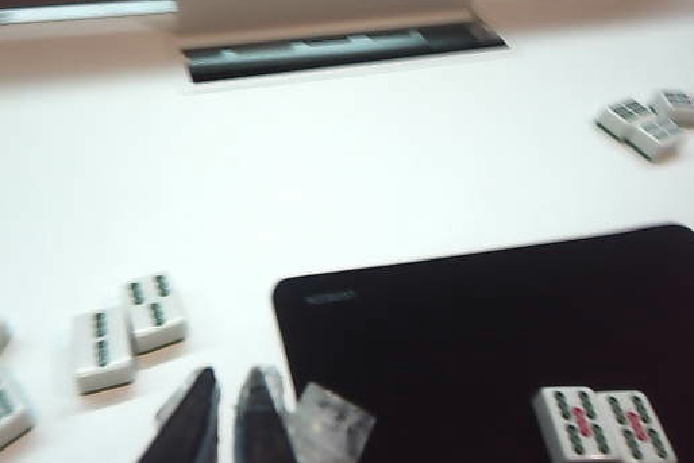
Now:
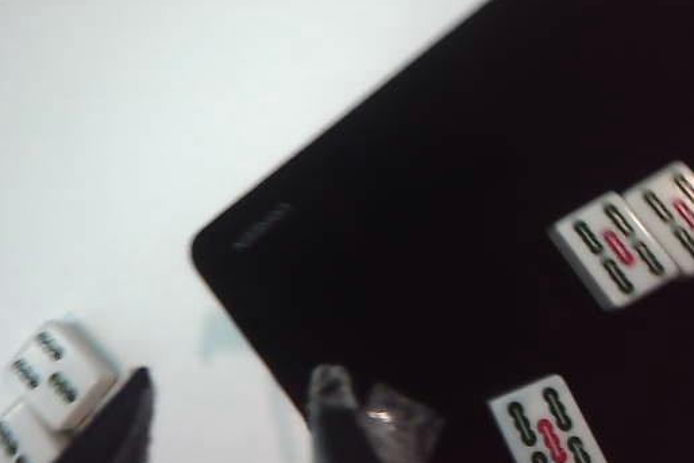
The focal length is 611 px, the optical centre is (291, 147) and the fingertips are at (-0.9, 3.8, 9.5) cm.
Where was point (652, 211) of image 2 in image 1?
[612, 411]
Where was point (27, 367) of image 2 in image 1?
[139, 290]
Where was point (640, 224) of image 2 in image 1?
[601, 415]
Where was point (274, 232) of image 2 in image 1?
[338, 304]
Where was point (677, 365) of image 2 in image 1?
out of view
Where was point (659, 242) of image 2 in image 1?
[611, 432]
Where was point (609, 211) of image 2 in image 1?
[582, 396]
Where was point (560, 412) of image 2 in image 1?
out of view
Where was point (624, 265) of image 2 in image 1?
[582, 435]
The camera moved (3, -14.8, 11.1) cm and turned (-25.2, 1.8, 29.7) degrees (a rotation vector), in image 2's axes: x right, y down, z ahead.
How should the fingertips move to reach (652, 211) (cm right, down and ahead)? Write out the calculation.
Same point in image 1: (612, 411)
Lens distortion: small
With the camera's turn undone = (612, 411) rotated by (25.2, -1.8, -29.7) degrees = (597, -39)
Disparity in y = -39 − 211 = -250 px
Pixels from centre = -39 − 147 = -186 px
Depth = (focal length × move down − pixels from centre × move ahead) ÷ disparity = (611 × (-14.8) − (-186) × 11.1) ÷ (-250) = (-9042.8 − (-2064.6)) ÷ (-250) = -6978.2 ÷ (-250) = 27.9 cm
Right of the camera = (x − centre x) × depth ÷ focal length = (652 − 291) × 27.9 ÷ 611 = 16.5 cm
Down from the camera = (y − centre y) × depth ÷ focal length = (211 − 147) × 27.9 ÷ 611 = 2.9 cm
Offset = (right, down, depth) − fingertips = (16.5, 2.9, 27.9) − (-0.9, 3.8, 9.5) = (17.4, -0.9, 18.4) cm
Would closing now pinch that exact spot? no
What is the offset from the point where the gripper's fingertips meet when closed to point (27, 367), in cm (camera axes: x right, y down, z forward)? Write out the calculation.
Same point in image 1: (139, 290)
Lens distortion: small
With the camera's turn undone = (139, 290) rotated by (25.2, -1.8, -29.7) degrees = (145, 90)
Disparity in y = 90 − 367 = -277 px
Pixels from centre = 90 − 147 = -57 px
Depth = (focal length × move down − pixels from centre × move ahead) ÷ disparity = (611 × (-14.8) − (-57) × 11.1) ÷ (-277) = (-9042.8 − (-632.7)) ÷ (-277) = -8410.1 ÷ (-277) = 30.4 cm
Right of the camera = (x − centre x) × depth ÷ focal length = (27 − 291) × 30.4 ÷ 611 = -13.1 cm
Down from the camera = (y − centre y) × depth ÷ focal length = (367 − 147) × 30.4 ÷ 611 = 10.9 cm
Offset = (right, down, depth) − fingertips = (-13.1, 10.9, 30.4) − (-0.9, 3.8, 9.5) = (-12.2, 7.1, 20.9) cm
Would closing now pinch that exact spot? no
